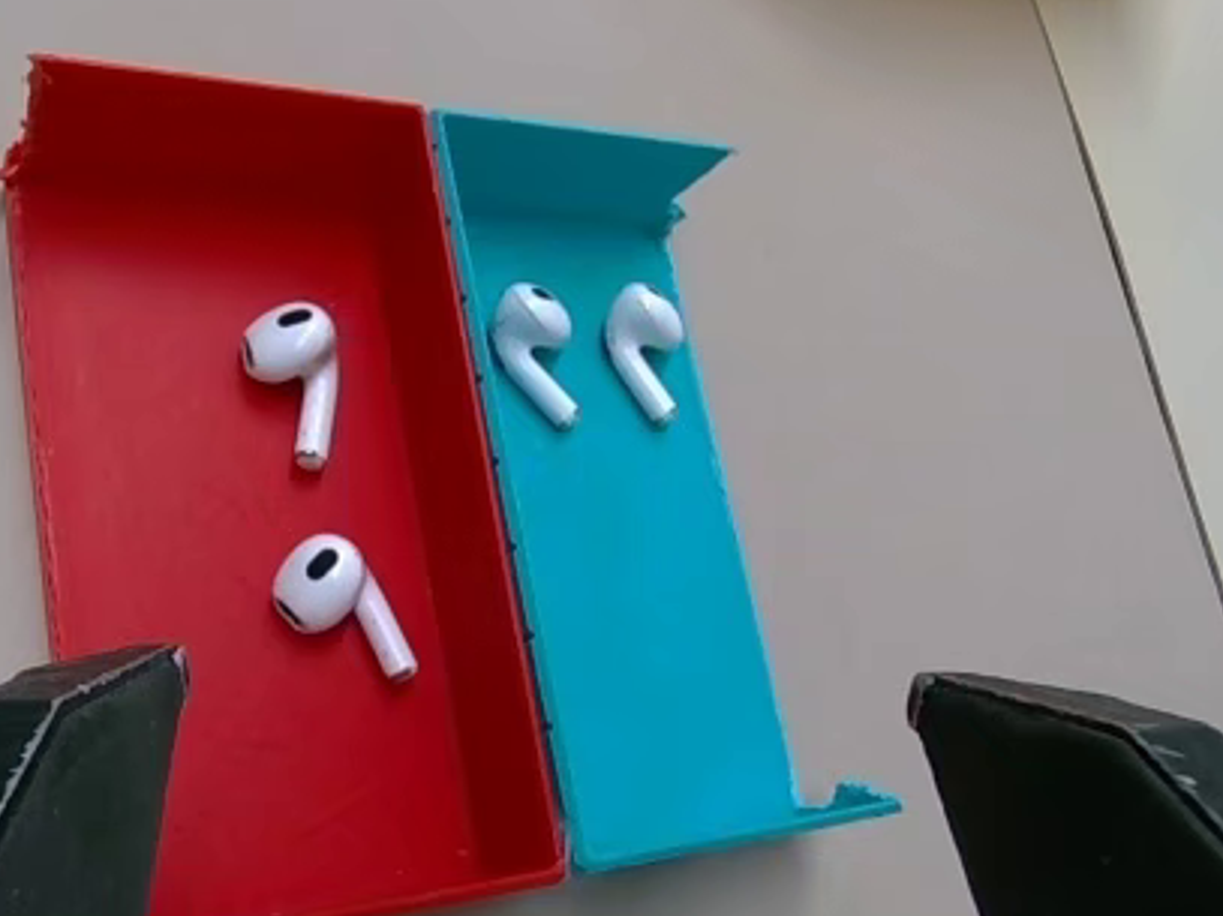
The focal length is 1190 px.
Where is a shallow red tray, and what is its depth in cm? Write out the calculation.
Position in the image: (175, 205)
Edges: (40, 519), (483, 435)
Size in the image = √((483 − 40)² + (519 − 435)²) = 451 px
Physical size ≈ 7.8 cm
Distance from the camera = focal length × physical size / size in the image = 1190 × 7.8 / 451 = 20.6 cm
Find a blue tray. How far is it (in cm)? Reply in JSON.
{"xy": [650, 662], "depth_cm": 24.1}
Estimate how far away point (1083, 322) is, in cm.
34.5
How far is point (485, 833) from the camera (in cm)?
21.0
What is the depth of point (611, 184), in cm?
25.6
